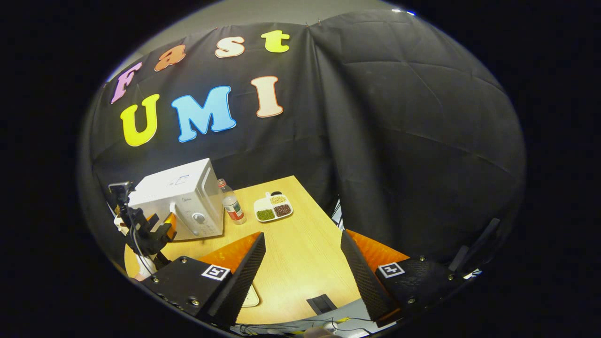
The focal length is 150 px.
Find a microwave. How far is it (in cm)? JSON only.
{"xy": [180, 190], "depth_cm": 34.0}
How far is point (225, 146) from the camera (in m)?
0.77
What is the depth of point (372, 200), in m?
0.69
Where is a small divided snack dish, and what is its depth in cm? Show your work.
Location: (272, 207)
Edges: (254, 210), (289, 200)
Apparent size = √((289 - 254)² + (210 - 200)²) = 36 px
True size ≈ 15.3 cm
Depth = focal length · true size / apparent size = 150 · 15.3 / 36 = 63.8 cm
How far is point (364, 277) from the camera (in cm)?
7.1
